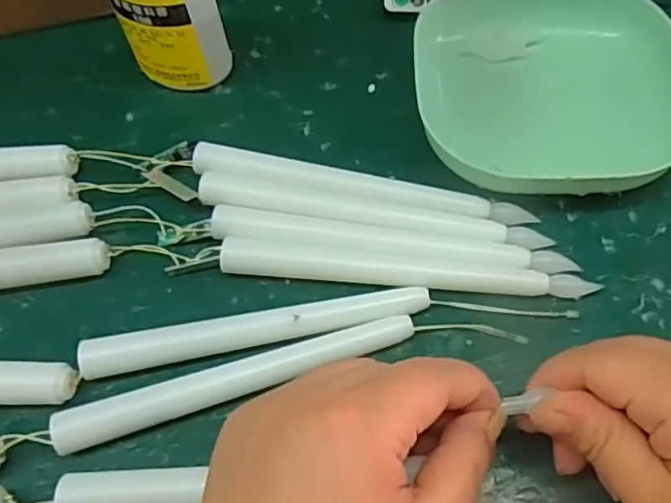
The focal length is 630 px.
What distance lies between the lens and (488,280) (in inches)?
11.39

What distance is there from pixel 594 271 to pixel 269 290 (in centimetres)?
15.6

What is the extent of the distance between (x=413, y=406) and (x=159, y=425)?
5.21 inches

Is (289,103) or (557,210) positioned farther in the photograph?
(289,103)

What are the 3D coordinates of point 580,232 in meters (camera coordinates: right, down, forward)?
(0.123, -0.010, 0.307)

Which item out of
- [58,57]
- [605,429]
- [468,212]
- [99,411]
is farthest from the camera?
[58,57]

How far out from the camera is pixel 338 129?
0.354 m

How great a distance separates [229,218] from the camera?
0.311 metres

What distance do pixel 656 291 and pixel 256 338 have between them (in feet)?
0.617

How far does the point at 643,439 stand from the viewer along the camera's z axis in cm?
20.6

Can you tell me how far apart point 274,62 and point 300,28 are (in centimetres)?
3.3

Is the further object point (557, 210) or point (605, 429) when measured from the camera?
point (557, 210)

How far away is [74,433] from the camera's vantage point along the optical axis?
266 mm

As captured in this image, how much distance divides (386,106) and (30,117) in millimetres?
203

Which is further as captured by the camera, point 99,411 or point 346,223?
point 346,223

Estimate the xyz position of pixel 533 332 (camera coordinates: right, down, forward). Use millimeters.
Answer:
(90, 37, 282)

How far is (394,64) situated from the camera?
37.1 cm

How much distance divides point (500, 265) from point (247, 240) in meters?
0.121

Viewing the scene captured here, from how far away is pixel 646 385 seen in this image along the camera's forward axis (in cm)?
20.1

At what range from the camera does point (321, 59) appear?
38.3cm

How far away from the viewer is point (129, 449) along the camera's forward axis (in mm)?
273

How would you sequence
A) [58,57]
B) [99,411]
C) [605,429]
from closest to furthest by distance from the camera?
[605,429] → [99,411] → [58,57]

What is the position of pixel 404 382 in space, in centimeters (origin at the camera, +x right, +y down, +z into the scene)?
(2.2, 4.1, 19.8)
